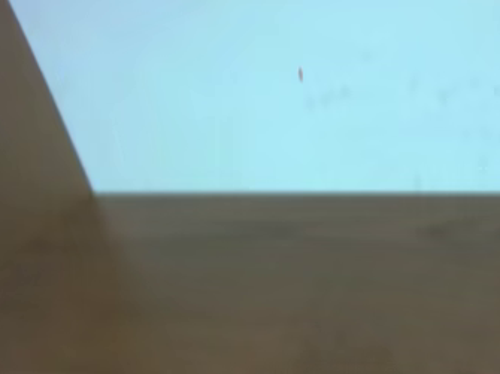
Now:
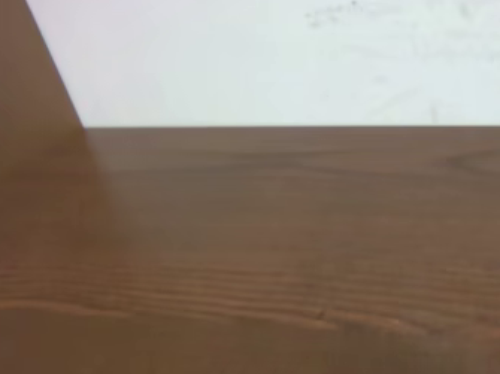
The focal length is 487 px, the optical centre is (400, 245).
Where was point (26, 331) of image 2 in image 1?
out of view
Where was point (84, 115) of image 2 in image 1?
[94, 181]
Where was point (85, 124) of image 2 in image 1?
[96, 189]
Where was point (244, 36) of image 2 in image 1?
[244, 114]
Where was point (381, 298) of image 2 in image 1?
[373, 367]
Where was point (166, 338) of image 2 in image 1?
out of view
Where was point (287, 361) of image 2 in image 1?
out of view
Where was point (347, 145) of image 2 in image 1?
[338, 211]
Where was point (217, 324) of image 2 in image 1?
out of view
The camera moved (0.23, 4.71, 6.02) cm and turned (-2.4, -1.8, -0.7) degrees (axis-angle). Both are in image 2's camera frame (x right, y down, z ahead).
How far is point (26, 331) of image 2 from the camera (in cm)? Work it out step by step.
Same point in image 1: out of view, so can't triangulate
Estimated depth ≈ 34.9 cm
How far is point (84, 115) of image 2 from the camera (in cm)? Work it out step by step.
Same point in image 1: (94, 181)
Lens distortion: small
With the camera's turn undone = (94, 181) rotated by (2.4, 1.8, 0.7) degrees = (114, 158)
Disparity in y = 158 − 115 = 43 px
Pixels from centre = 158 − 245 = -87 px
Depth = (focal length × move down − pixels from centre × move ahead) ÷ disparity = (487 × 4.71 − (-87) × 6.02) ÷ 43 = (2293.77 − (-523.74)) ÷ 43 = 2817.51 ÷ 43 = 65.5 cm
